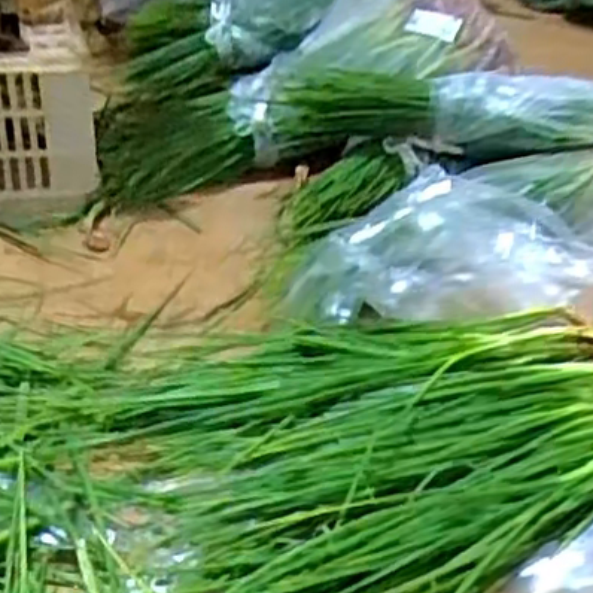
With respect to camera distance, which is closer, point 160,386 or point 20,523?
point 20,523

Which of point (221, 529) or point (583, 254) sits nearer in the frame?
point (221, 529)

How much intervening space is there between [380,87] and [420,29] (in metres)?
0.185

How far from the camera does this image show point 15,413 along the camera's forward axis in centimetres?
79.3

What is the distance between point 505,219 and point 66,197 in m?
0.538

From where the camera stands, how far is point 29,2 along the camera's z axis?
46.64 inches

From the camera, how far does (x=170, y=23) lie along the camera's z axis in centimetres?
151.9

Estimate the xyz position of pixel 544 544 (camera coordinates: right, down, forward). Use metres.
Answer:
(0.181, 0.182, 0.671)

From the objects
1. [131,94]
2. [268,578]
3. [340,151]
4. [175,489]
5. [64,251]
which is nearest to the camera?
[268,578]

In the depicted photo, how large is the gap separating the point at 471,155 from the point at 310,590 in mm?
679

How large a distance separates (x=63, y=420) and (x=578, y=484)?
0.417m

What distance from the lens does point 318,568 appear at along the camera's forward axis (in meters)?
0.629

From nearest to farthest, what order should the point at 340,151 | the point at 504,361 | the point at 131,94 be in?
1. the point at 504,361
2. the point at 340,151
3. the point at 131,94

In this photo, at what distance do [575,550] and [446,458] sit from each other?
0.120m

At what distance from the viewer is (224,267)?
108.5 cm

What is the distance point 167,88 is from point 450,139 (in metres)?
0.443

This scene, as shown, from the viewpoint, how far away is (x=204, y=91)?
1.369 meters

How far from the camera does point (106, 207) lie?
1.148 meters

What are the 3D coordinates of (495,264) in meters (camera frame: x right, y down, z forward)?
(0.188, -0.030, 0.884)

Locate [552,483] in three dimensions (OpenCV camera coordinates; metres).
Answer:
(0.196, 0.144, 0.706)

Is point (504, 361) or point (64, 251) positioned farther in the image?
point (64, 251)

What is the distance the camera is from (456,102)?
1151 mm

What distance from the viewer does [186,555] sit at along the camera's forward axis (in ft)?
2.135
